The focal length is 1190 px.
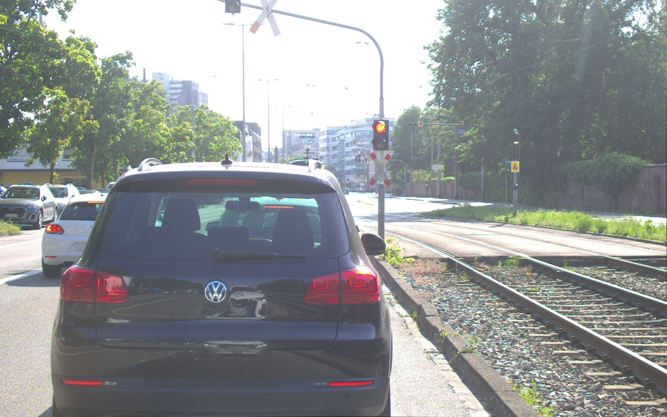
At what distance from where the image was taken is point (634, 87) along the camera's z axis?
65.2 m

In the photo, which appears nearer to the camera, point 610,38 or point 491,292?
point 491,292

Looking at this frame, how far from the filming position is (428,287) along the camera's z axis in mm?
17521

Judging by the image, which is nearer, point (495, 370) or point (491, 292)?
point (495, 370)

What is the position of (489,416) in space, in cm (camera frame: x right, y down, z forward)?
(110, 147, 830)

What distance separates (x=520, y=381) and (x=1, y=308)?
7.59 metres

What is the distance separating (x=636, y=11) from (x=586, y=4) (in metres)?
3.45

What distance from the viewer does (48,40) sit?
47364 mm

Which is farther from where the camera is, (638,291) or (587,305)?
(638,291)

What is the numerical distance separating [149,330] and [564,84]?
63.3 metres

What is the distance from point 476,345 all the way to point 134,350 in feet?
18.4

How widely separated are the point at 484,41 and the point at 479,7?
1998 mm

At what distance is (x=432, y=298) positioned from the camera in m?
15.2

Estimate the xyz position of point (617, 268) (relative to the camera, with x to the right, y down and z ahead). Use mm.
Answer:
(5437, 1207, 22588)

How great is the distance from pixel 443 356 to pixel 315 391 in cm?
543

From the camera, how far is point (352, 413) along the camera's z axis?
19.1 ft

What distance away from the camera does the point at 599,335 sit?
483 inches

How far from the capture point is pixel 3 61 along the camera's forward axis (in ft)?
163

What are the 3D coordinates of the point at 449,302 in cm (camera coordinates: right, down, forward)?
(154, 127, 1550)

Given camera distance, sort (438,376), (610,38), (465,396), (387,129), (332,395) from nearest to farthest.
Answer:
(332,395) → (465,396) → (438,376) → (387,129) → (610,38)

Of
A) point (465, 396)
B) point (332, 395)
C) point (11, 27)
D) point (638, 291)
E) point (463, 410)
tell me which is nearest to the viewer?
point (332, 395)

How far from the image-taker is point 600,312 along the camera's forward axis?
14778 mm

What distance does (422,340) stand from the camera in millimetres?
12341
